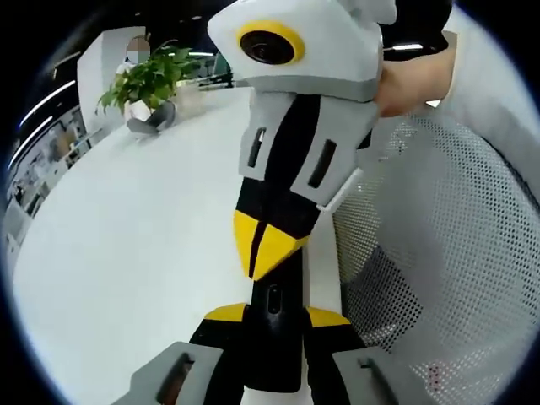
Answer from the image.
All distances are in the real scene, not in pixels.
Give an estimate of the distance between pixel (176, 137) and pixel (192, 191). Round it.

26 cm.

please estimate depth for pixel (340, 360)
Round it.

5 cm.

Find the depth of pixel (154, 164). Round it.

27 cm.

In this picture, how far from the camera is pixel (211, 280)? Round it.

14 cm.

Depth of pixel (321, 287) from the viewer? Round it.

14 cm.

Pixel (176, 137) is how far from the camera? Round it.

36 cm.

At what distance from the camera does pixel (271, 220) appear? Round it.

10 cm.

